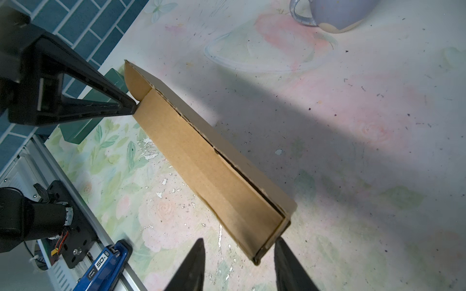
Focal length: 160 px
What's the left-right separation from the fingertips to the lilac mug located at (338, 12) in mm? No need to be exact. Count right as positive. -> +160
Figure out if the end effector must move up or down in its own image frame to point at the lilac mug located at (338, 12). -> up
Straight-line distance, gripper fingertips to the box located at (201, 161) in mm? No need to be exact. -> 72
